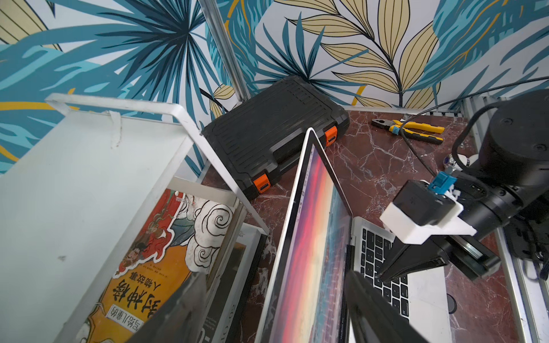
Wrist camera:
Moving straight along its axis, the tool tip reaches the level of the laptop after 10.4 cm.
For alignment with the laptop, the direction of travel is right.
